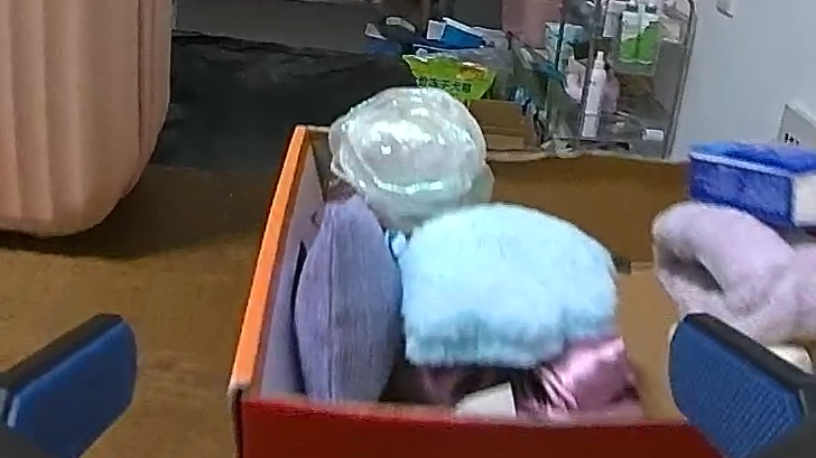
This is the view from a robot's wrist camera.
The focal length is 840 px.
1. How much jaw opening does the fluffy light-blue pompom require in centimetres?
approximately 7.7 cm
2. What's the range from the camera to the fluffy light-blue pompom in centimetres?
approximately 28.4 cm
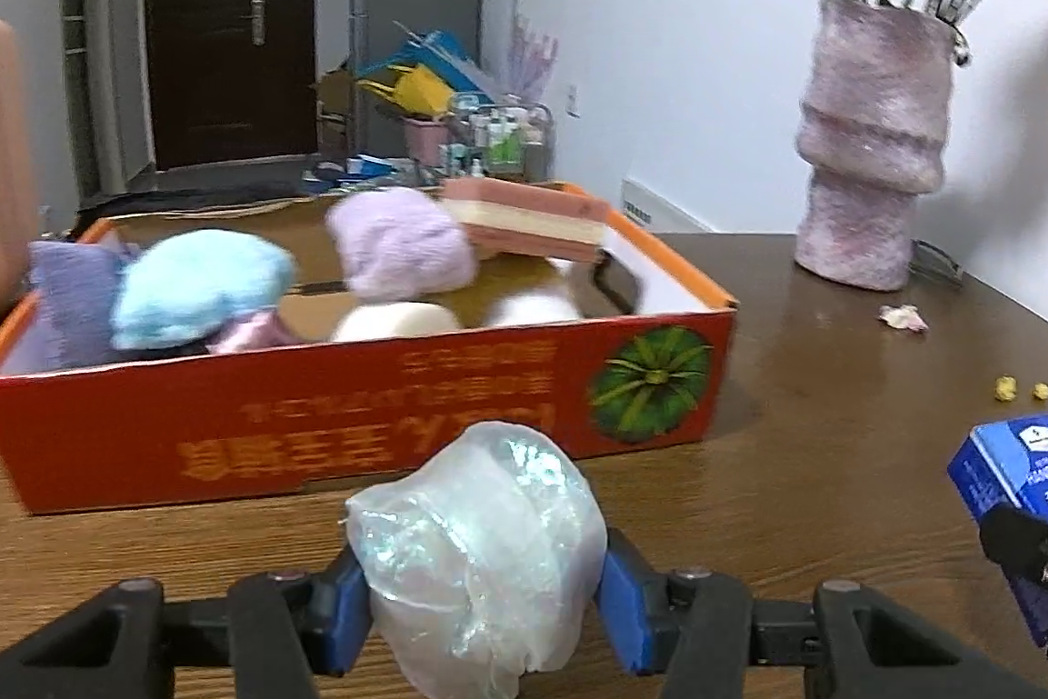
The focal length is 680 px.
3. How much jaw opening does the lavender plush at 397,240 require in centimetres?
approximately 5.4 cm
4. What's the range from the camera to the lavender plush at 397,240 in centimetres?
approximately 28.0 cm
